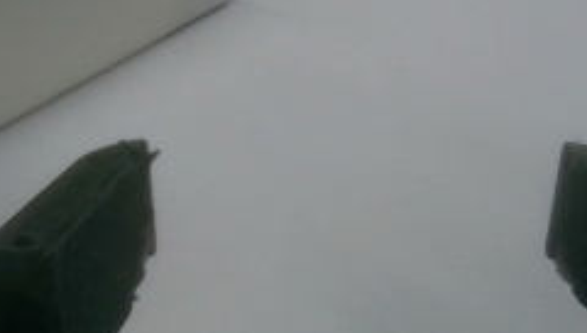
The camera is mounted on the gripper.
(1) For this image, determine the depth of the bin near [33, 25]. (in meters) Just the number.
Solution: 0.345
(2) Guess how far the spot at [546, 314] is from the lens. (in meters) Just the number.
Solution: 0.209
(3) Find the depth of the spot at [138, 77]. (in meters) Just the number.
Solution: 0.386
